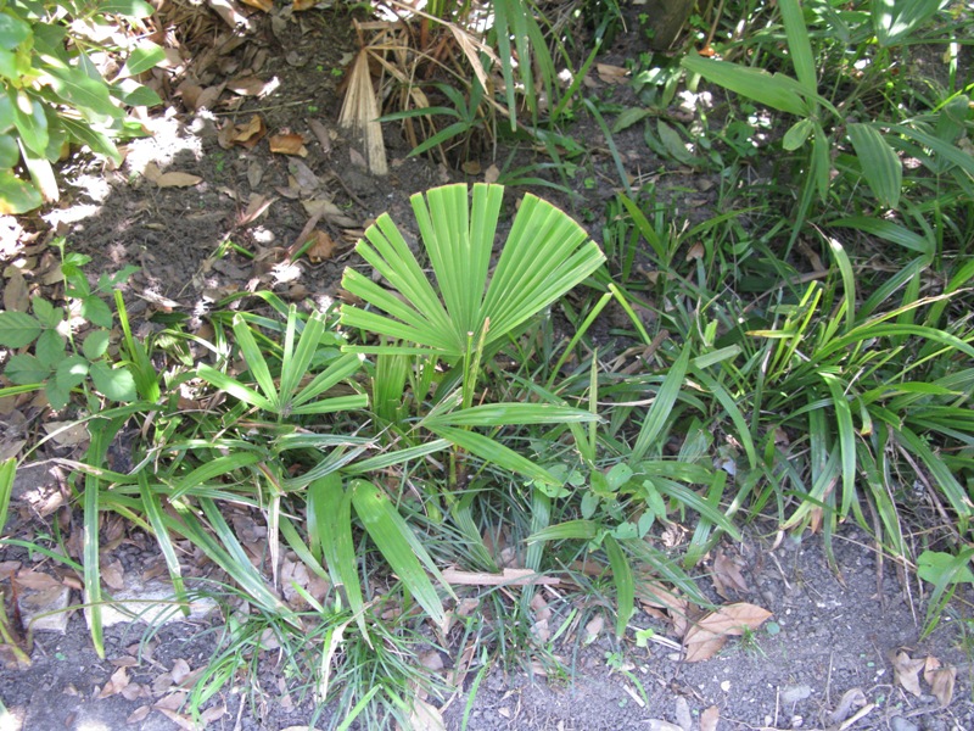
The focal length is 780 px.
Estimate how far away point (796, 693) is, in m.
2.00
